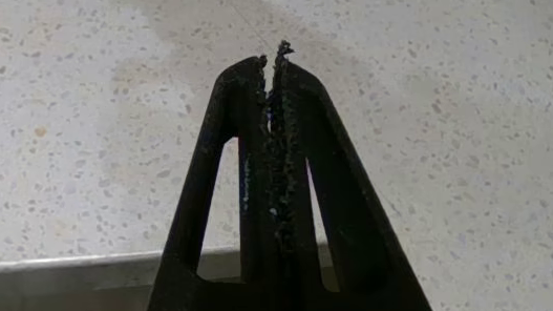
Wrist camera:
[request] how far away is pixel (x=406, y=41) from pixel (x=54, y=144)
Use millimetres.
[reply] 179 mm
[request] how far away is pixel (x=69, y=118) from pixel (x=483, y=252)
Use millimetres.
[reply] 189 mm
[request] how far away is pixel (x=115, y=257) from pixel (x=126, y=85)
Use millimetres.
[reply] 82 mm
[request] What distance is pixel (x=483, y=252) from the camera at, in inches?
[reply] 12 in
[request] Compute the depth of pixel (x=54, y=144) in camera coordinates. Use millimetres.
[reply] 290 mm
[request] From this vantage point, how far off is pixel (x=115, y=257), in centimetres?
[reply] 27 cm
